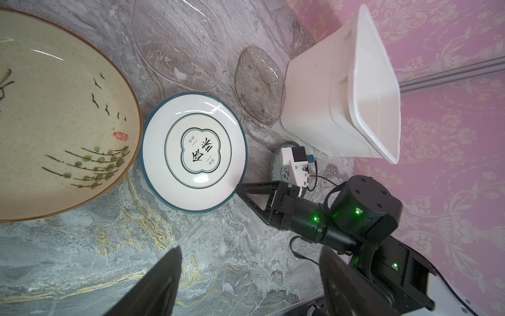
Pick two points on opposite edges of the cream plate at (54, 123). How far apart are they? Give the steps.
Real span ≈ 16.9 cm
Edges: (71, 33), (71, 209)
Span in the image = 209 − 33 = 176 px
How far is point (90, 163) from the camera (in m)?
0.21
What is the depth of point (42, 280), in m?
0.19
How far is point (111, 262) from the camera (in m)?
0.22
